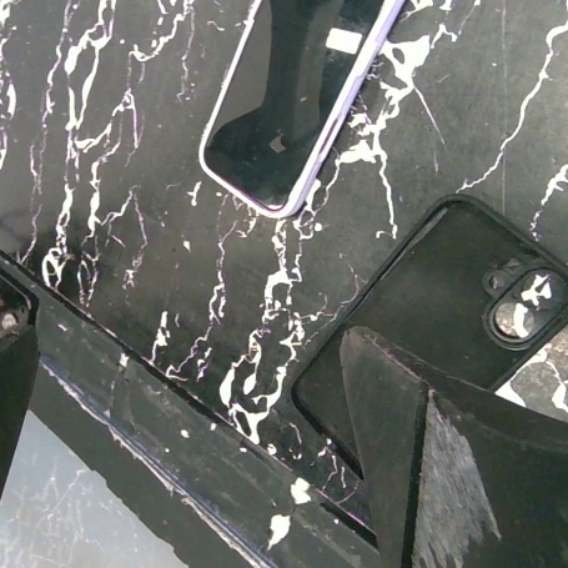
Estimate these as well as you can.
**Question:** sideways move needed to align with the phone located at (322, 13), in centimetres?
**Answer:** Right by 6.4 centimetres

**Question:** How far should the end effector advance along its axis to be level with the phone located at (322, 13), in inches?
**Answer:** ~7.5 inches

